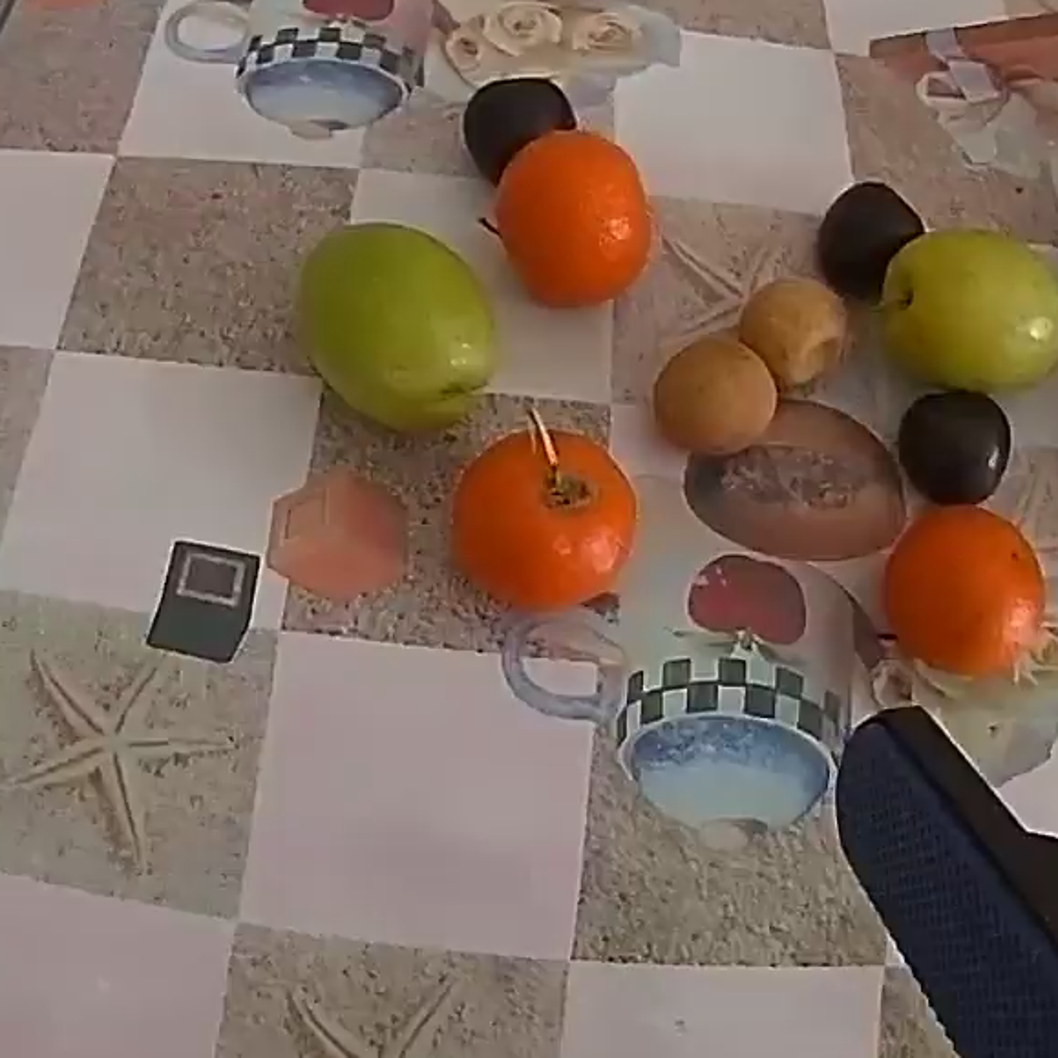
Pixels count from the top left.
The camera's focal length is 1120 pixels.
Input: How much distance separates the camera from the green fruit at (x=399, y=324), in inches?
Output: 9.0 inches
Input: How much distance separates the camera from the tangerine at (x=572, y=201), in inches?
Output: 9.4 inches
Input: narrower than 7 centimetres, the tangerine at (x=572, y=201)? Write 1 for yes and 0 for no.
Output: 1
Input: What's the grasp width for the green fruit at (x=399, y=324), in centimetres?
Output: 4.1 centimetres
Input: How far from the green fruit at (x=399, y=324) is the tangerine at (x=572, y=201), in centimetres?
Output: 4.8 centimetres
